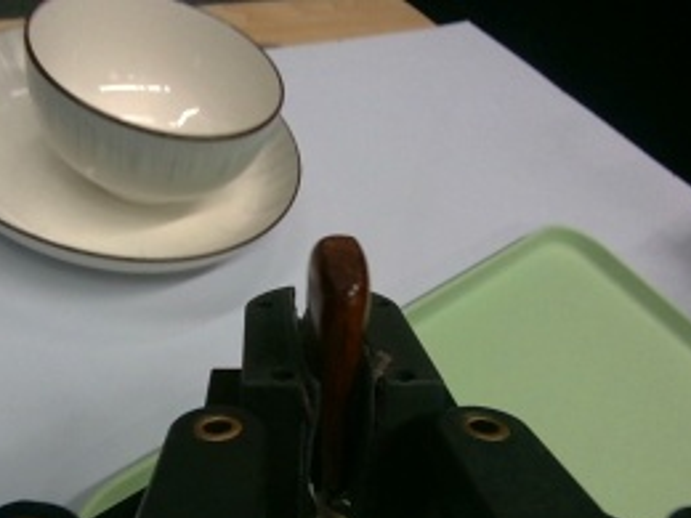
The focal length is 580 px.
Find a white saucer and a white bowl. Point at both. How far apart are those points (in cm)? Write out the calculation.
White saucer: pixel (25, 192), depth ≈ 26.9 cm
White bowl: pixel (155, 86), depth ≈ 29.3 cm
Gap across the image ≈ 8.2 cm
Depth gap = 29.3 - 26.9 = 2.4 cm
Total distance = √(gap across the image² + depth gap²) = √(8.2² + 2.4²) = 8.5 cm
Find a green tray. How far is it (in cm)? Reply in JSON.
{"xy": [562, 346], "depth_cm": 32.4}
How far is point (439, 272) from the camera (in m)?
0.336
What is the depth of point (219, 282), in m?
0.282
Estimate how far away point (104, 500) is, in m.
0.192
